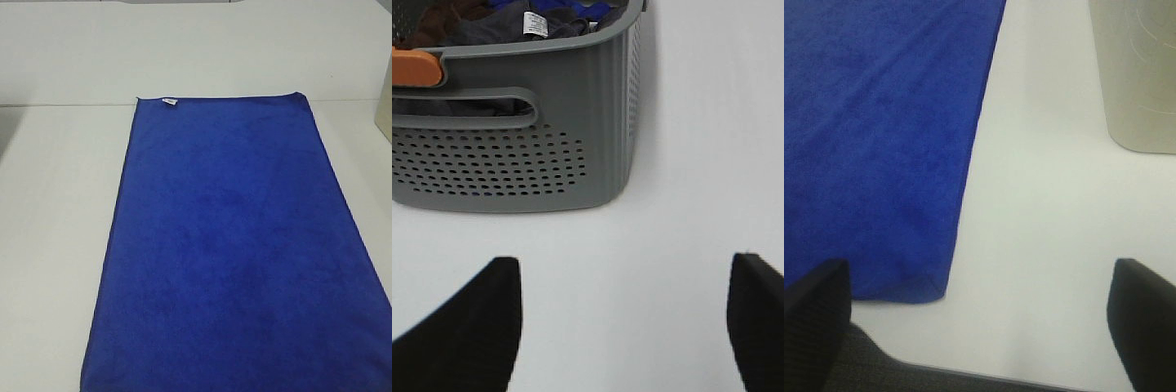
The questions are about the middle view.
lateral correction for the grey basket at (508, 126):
Left.
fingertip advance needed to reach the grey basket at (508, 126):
21.8 centimeters.
